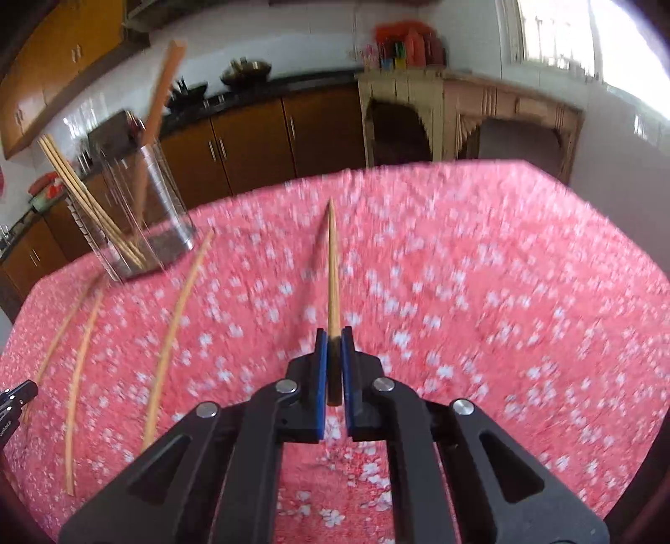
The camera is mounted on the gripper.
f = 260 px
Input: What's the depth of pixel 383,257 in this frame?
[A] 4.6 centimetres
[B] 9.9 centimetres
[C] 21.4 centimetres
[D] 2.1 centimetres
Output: C
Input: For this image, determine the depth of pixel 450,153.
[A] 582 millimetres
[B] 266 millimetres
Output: A
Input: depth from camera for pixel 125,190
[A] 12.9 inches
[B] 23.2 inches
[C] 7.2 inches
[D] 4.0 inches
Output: C
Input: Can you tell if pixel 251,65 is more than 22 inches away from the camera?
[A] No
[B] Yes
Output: B
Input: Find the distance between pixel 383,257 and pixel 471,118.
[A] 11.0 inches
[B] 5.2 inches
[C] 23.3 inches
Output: C
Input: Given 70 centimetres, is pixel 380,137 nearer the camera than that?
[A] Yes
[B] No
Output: B
